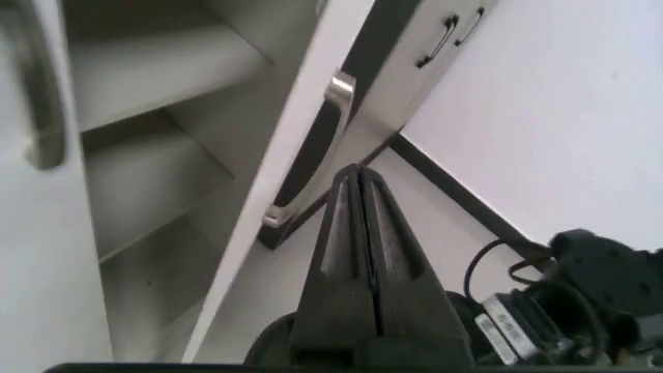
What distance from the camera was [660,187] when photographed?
0.91 meters

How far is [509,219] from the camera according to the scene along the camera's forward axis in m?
1.15
